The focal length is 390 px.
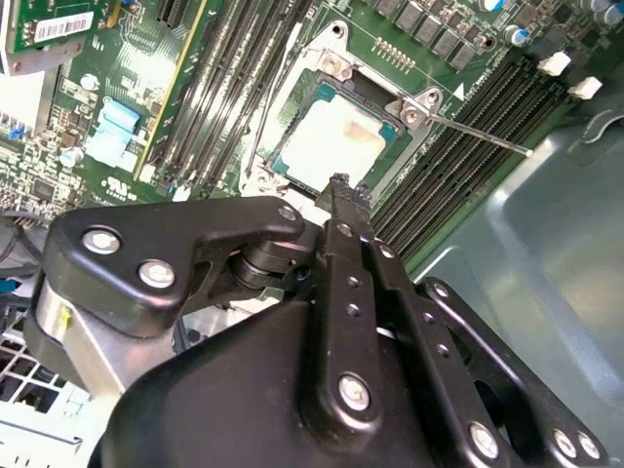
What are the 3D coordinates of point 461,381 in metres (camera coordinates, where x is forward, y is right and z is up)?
(0.076, 0.030, -0.030)

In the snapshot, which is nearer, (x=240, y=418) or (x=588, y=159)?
(x=240, y=418)

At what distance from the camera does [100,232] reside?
0.07 meters

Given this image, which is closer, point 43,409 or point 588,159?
point 588,159

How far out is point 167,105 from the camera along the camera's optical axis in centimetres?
16.7

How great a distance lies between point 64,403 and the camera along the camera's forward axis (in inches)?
9.28

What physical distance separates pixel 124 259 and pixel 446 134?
0.568ft

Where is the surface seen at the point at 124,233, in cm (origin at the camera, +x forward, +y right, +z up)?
(7.4, -3.6, 0.0)

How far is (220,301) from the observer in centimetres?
10.5

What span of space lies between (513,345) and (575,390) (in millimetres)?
31

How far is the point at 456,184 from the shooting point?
210 millimetres

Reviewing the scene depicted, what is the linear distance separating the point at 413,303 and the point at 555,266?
104 mm

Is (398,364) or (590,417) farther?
(590,417)

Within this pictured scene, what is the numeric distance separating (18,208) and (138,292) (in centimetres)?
22.9

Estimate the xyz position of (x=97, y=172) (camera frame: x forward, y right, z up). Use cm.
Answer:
(21.9, -12.1, 3.4)

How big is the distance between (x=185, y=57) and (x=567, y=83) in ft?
0.54

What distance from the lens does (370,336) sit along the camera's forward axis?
0.08 metres

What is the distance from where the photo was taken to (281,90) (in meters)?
0.19

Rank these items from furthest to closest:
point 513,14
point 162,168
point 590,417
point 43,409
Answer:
point 43,409 → point 162,168 → point 513,14 → point 590,417

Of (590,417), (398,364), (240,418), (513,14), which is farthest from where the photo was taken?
(513,14)

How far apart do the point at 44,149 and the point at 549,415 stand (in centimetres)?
25.3

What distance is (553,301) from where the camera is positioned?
0.16 m

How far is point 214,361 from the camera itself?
63mm
